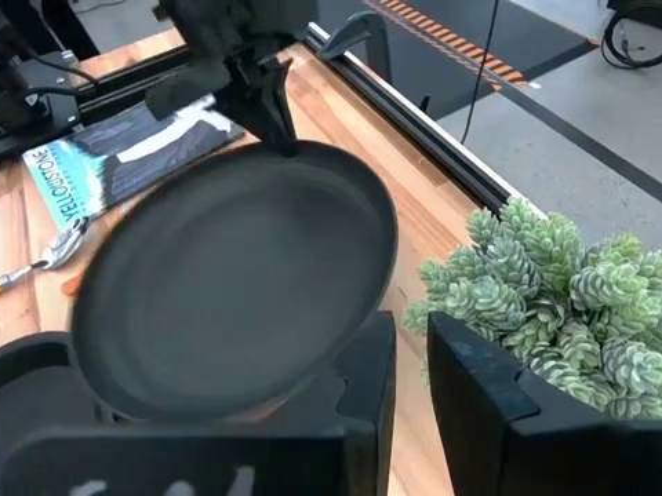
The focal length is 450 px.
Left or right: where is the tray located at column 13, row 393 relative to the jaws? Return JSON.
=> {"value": "left"}
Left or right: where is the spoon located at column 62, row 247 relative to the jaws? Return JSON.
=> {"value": "left"}
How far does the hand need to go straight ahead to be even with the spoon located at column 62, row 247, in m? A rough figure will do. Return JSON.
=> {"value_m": 0.30}
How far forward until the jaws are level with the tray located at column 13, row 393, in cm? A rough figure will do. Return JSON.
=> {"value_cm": 19}
